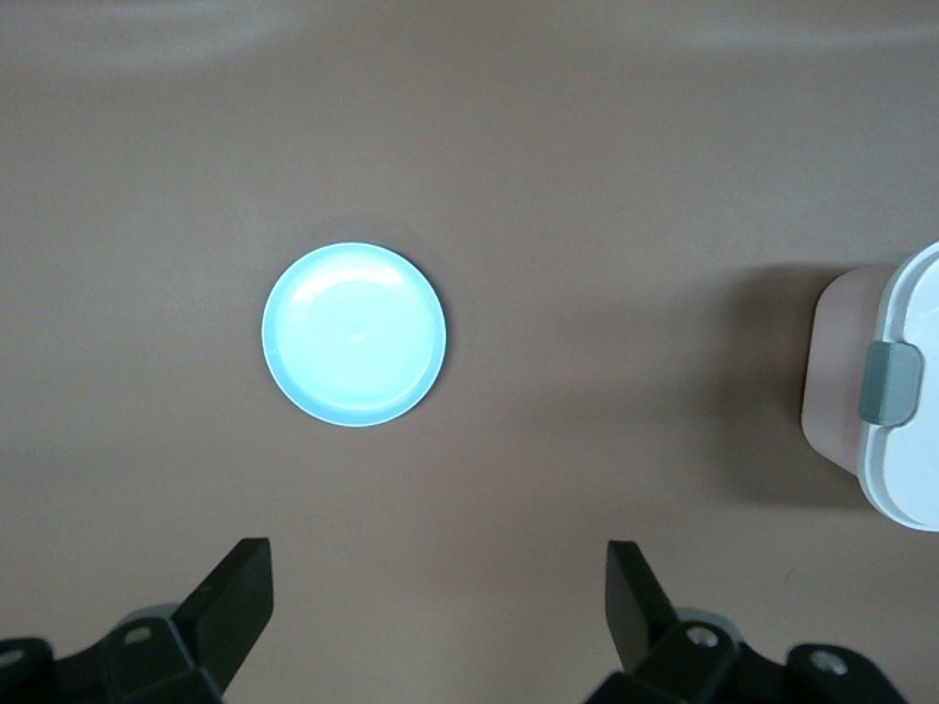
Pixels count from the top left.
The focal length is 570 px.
how much sideways and how much vertical for the gripper to target the light blue plate seen at <354, 329>
Report lengths in centimeters. Reply in plain English. The end effector points straight at the light blue plate seen at <354, 329> after shifting 11.3 centimeters left and 5.5 centimeters up.
Estimate the distance from the camera to the light blue plate seen at <354, 329>. Report lengths in centimeters. Reply in plain English. The light blue plate seen at <354, 329> is at a depth of 58.4 centimeters.
